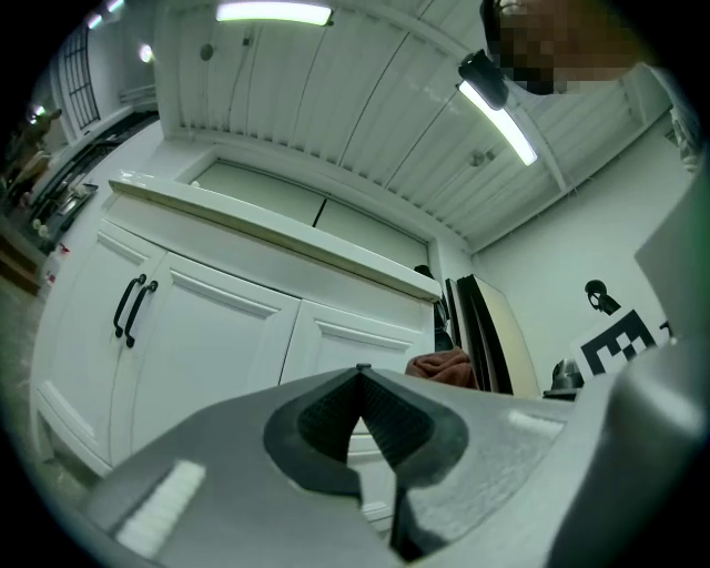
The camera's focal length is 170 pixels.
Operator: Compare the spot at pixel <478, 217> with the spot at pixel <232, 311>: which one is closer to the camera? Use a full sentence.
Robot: Comparing how far the spot at pixel <478, 217> and the spot at pixel <232, 311> are from the camera, the nearer is the spot at pixel <232, 311>.
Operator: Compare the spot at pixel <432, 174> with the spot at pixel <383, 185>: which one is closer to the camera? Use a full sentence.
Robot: Comparing how far the spot at pixel <432, 174> and the spot at pixel <383, 185> are from the camera, the nearer is the spot at pixel <432, 174>.
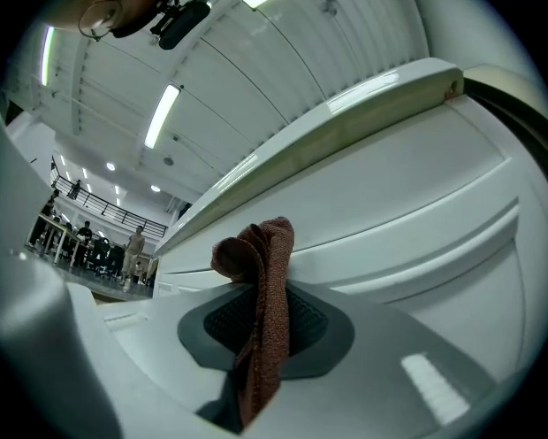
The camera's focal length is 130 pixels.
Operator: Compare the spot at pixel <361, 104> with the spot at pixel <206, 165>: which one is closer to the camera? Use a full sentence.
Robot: Comparing how far the spot at pixel <361, 104> and the spot at pixel <206, 165> are from the camera, the nearer is the spot at pixel <361, 104>.
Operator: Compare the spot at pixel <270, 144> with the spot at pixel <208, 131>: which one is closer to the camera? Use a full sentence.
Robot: Comparing how far the spot at pixel <270, 144> and the spot at pixel <208, 131> are from the camera, the nearer is the spot at pixel <270, 144>.
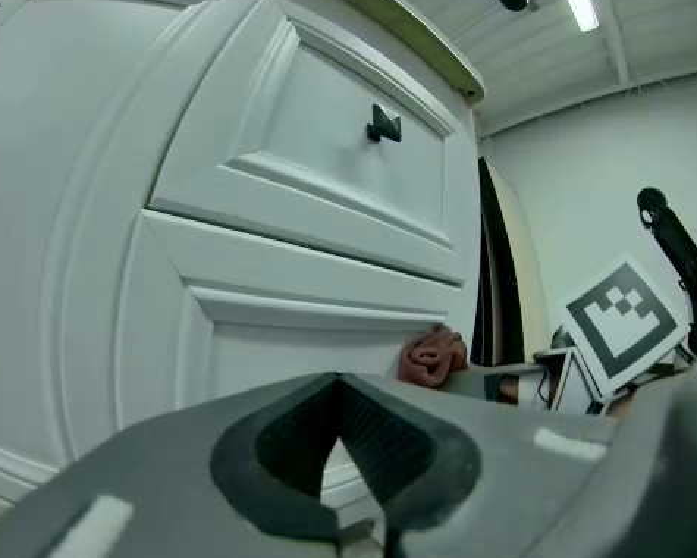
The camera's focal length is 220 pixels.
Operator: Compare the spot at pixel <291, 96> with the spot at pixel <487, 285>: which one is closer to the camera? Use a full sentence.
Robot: Comparing how far the spot at pixel <291, 96> and the spot at pixel <487, 285> are from the camera, the nearer is the spot at pixel <291, 96>.
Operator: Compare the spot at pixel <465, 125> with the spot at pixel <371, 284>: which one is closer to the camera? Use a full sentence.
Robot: Comparing how far the spot at pixel <465, 125> and the spot at pixel <371, 284> are from the camera, the nearer is the spot at pixel <371, 284>.
